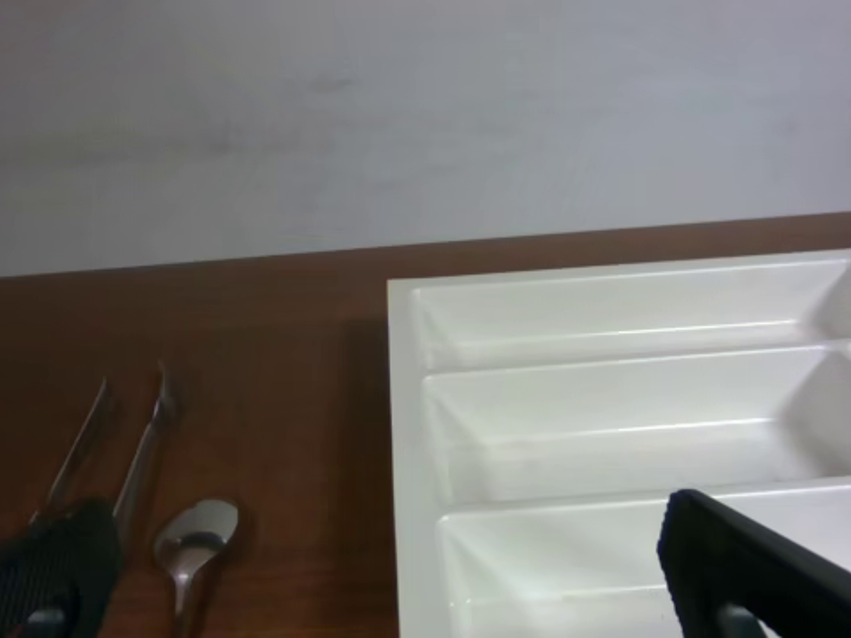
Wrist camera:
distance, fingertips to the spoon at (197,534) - 246 mm.
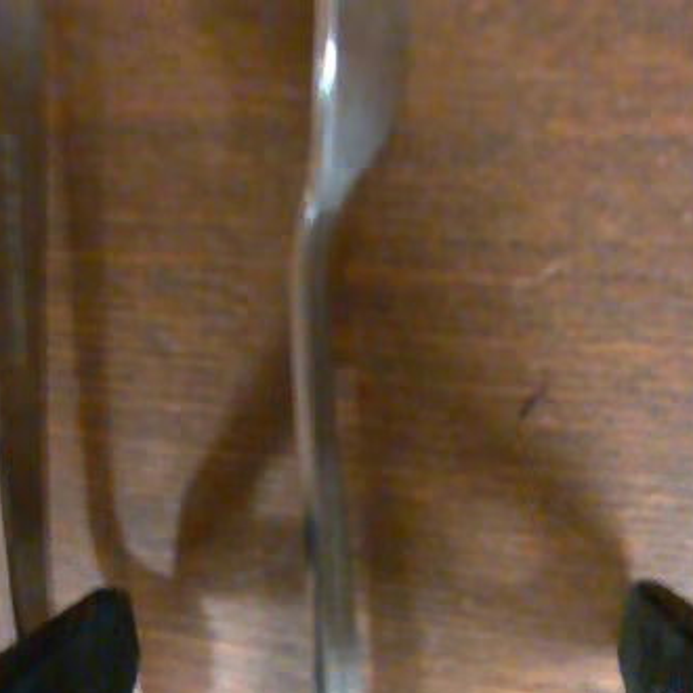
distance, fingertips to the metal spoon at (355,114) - 71 mm.
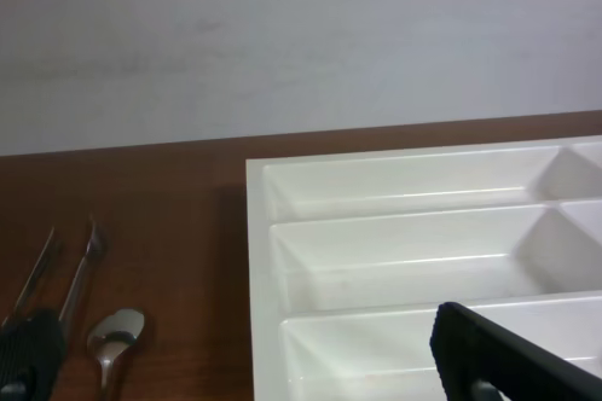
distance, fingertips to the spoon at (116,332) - 247 mm.
